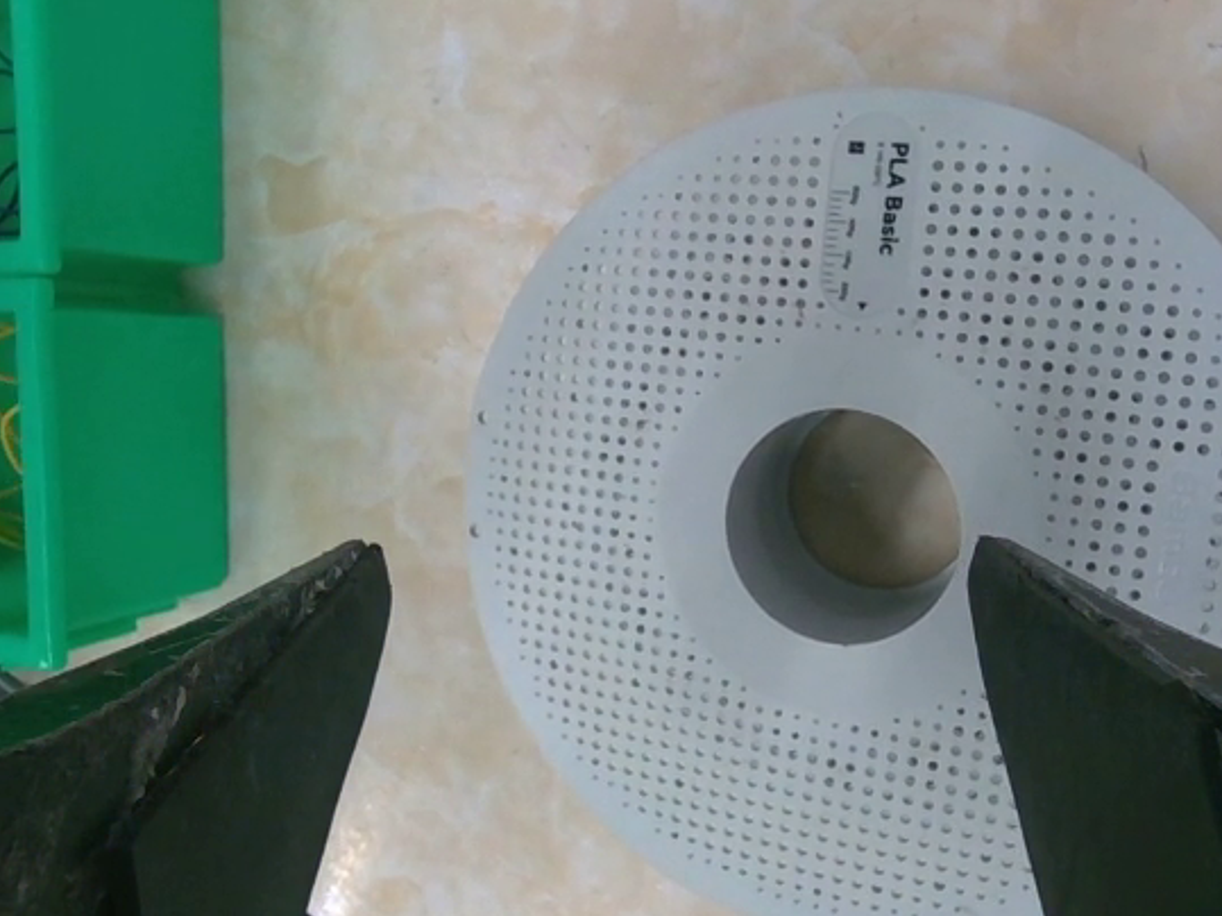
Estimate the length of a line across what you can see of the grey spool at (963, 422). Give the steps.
Actual size ≈ 19.6 cm
Endpoints: (584, 796), (1182, 207)
Apparent size = √((1182 - 584)² + (796 - 207)²) = 839 px
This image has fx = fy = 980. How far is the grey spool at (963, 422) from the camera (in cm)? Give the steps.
Depth = focal length · actual size / apparent size = 980 · 19.6 / 839 = 22.9 cm
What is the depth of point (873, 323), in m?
0.221
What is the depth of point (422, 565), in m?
0.343
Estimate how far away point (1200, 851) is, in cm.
8.3
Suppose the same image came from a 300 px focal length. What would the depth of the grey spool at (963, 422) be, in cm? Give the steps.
Depth = focal length · actual size / apparent size = 300 · 19.6 / 839 = 7.0 cm
